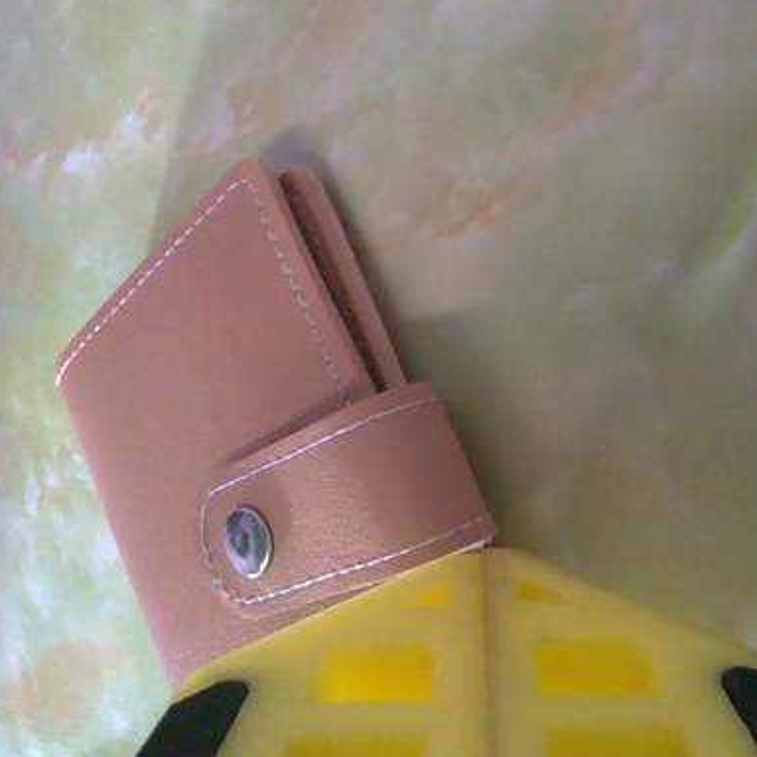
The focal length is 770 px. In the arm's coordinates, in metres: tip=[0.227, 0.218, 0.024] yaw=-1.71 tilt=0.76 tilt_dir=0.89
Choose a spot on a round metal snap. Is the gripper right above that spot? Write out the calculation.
Round metal snap: pixel (247, 539)
Going straight down, the gripper lands at: (540, 556)
Offset right in the image ≈ -0.036 m
Offset up in the image ≈ 0.000 m
Image right, in the arm's axes = (cos(yaw), sin(yaw)) = (cos(-1.71), sin(-1.71)) = (-0.139, -0.990)
Image up, in the arm's axes = (-sin(yaw), cos(yaw)) = (0.990, -0.139)
Move = offset right × image right + offset up × image up = -0.036 × (-0.139, -0.990) + 0.000 × (0.990, -0.139) = (0.005, 0.036) m
New position = tip + move = (0.227, 0.218) + (0.005, 0.036) = (0.232, 0.254) m
Distance to move = √(0.005² + 0.036²) = 0.036 m
Lined up (within 0.02 m)? 0.036 ≥ 0.02, so no
